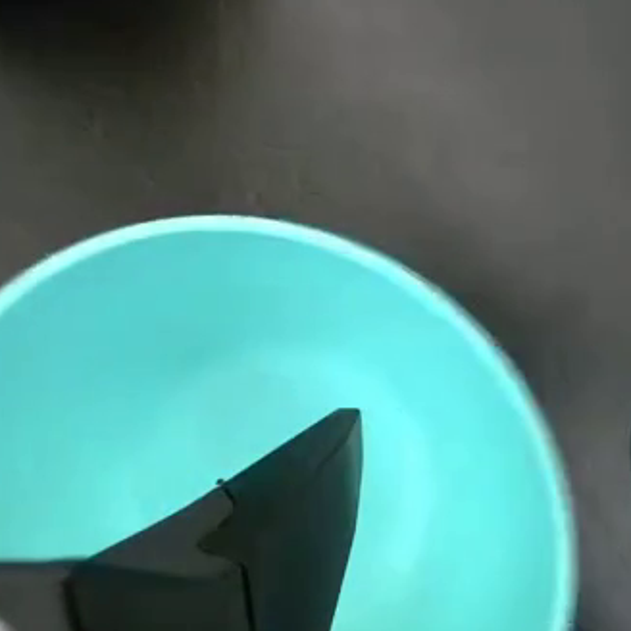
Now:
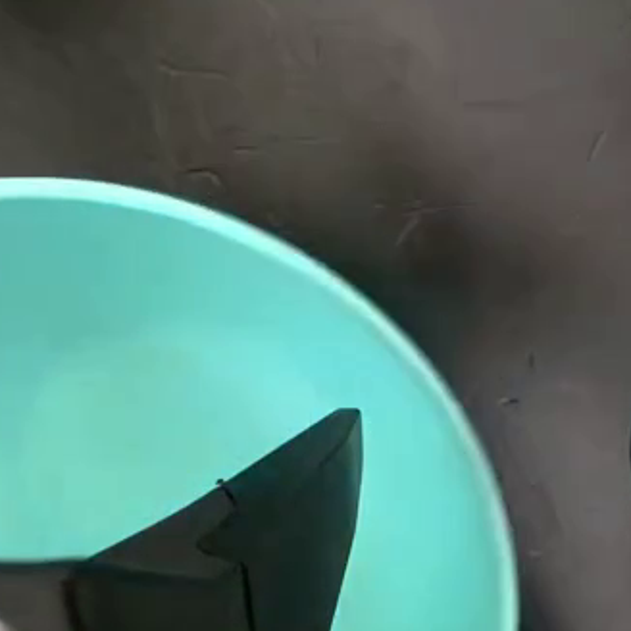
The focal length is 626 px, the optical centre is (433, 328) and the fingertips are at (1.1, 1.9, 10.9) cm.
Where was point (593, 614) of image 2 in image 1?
out of view
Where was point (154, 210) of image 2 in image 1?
[281, 235]
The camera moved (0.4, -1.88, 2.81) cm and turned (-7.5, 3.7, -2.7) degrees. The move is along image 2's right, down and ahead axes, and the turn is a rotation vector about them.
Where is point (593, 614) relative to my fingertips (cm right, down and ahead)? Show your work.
Same point in image 1: out of view, so can't triangulate
Estimated depth: about 19.5 cm
Right of the camera = (x - centre x) * depth / focal length = (593 - 433) * 19.5 / 626 = 5.0 cm
Down from the camera = (y - centre y) * depth / focal length = (614 - 328) * 19.5 / 626 = 8.9 cm
From the fingertips = (right, down, depth) - fingertips = (5.0, 8.9, 19.5) - (1.1, 1.9, 10.9) = (3.9, 7.0, 8.6) cm
Between the fingers? no
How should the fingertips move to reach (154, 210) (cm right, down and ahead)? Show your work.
Same point in image 1: (281, 235)
Lens distortion: small
Without the rotation = (281, 235) rotated by (7.5, -3.7, 2.7) degrees = (239, 138)
Shift in x = 239 - 154 = 85 px
Pixels from centre = 239 - 433 = -194 px
Depth = (focal length * move right - pixels from centre * move ahead) / shift = (626 * 0.4 - (-194) * 2.81) / 85 = (250.4 - (-545.14)) / 85 = 795.54 / 85 = 9.4 cm
Right of the camera = (x - centre x) * depth / focal length = (154 - 433) * 9.4 / 626 = -4.2 cm
Down from the camera = (y - centre y) * depth / focal length = (210 - 328) * 9.4 / 626 = -1.8 cm
From the fingertips = (right, down, depth) - fingertips = (-4.2, -1.8, 9.4) - (1.1, 1.9, 10.9) = (-5.3, -3.7, -1.5) cm
Between the fingers? no
